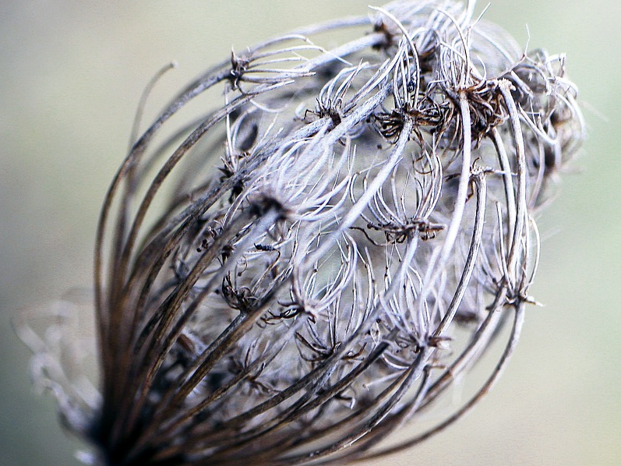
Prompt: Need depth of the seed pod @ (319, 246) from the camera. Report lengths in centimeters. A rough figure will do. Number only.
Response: 6

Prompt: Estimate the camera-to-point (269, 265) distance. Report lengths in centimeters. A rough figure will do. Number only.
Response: 6

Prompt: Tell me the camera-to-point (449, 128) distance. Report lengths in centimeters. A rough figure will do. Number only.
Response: 6

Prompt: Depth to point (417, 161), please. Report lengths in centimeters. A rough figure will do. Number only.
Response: 6

